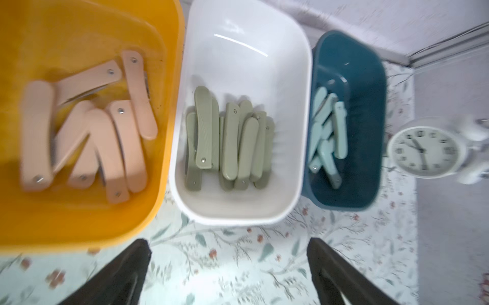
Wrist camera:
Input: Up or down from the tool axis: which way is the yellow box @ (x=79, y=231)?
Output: Down
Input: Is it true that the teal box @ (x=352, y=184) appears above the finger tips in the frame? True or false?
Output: True
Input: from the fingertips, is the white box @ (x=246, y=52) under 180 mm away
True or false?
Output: False
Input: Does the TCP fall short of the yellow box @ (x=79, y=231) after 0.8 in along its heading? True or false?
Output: True
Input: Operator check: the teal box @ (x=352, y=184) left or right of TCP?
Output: Right
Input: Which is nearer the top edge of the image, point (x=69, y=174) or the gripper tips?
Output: Point (x=69, y=174)
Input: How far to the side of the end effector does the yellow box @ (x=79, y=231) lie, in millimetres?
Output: Left 131 mm
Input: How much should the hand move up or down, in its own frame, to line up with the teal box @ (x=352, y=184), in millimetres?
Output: Down 103 mm
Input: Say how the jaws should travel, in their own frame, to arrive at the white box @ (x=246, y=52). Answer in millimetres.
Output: Right 20 mm, up 96 mm, forward 215 mm
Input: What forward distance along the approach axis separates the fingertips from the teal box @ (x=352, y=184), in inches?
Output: 7.4 in
